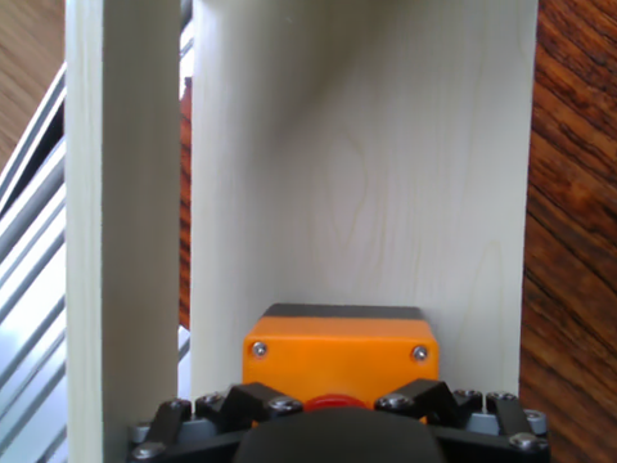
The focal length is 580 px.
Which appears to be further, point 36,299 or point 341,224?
point 36,299

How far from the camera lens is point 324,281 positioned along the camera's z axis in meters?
0.30

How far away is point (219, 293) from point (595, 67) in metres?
0.41

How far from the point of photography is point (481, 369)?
296mm

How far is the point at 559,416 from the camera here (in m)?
0.54

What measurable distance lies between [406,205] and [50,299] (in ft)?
1.42

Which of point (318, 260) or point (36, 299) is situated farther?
point (36, 299)

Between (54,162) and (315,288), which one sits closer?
(315,288)

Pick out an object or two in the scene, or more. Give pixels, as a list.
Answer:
- orange box (339, 364)
- red button (334, 399)

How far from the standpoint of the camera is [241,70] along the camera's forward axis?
0.30m

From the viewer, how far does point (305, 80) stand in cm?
29.8

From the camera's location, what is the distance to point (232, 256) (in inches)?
12.19

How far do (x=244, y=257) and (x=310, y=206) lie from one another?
0.145ft

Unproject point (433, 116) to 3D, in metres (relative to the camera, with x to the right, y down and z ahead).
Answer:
(0.064, -0.058, 0.291)

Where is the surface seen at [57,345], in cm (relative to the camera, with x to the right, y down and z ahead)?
(-24.8, 11.2, 59.8)

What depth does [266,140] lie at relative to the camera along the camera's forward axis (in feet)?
0.99

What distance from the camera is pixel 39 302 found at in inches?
23.49

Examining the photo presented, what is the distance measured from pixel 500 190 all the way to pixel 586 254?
293 mm
